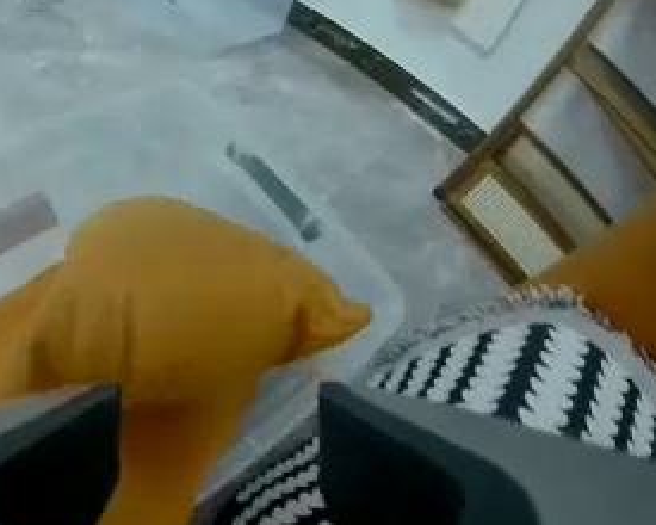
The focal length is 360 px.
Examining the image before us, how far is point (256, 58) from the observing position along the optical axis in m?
0.973

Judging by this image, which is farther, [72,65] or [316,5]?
[316,5]

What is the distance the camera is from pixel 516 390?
0.323m

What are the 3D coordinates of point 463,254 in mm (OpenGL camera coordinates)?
(321, 15, -884)

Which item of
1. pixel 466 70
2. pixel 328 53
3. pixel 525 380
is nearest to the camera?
pixel 525 380

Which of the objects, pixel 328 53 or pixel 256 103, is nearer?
pixel 256 103

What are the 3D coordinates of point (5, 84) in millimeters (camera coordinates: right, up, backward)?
(-796, 448, -603)

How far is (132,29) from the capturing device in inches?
33.81

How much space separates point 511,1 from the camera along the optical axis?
2.469ft

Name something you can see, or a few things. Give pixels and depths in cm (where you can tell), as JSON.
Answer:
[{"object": "orange pillow", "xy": [144, 301]}, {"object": "grey floor", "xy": [51, 63], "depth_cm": 68.8}, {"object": "black-and-white striped pillow", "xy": [564, 373]}]

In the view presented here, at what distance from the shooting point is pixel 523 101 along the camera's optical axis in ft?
2.230

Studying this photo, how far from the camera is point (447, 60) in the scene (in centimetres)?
94.8

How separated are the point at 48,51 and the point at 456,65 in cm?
116.7

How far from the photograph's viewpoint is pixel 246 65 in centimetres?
94.2

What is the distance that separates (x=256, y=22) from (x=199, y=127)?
76.0 cm

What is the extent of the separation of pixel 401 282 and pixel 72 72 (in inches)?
38.00

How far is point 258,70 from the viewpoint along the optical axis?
0.946 m

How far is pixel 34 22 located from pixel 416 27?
119.6 centimetres
